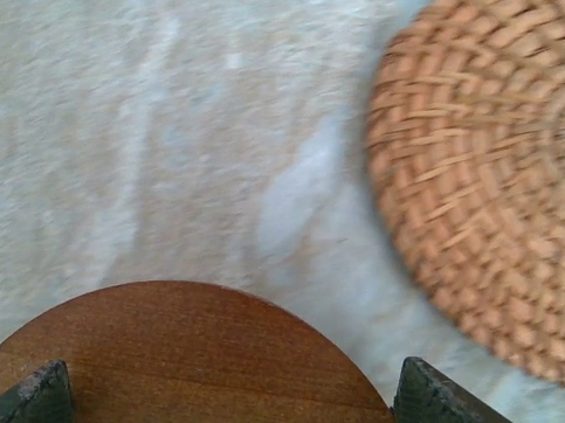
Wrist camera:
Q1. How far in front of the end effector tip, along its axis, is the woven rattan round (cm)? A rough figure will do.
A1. about 4 cm

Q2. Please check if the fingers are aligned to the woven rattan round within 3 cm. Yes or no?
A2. no

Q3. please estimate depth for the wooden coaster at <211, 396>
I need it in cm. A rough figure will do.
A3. about 9 cm

